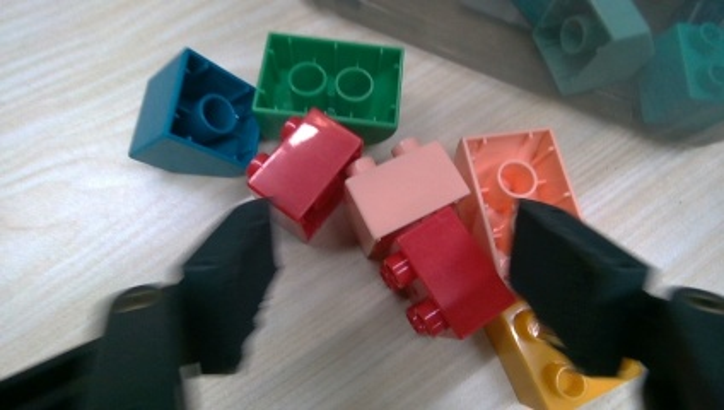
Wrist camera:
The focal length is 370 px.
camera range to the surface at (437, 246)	4.1 inches
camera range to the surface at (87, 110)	5.7 inches
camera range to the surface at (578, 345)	2.7 inches
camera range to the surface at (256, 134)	5.3 inches
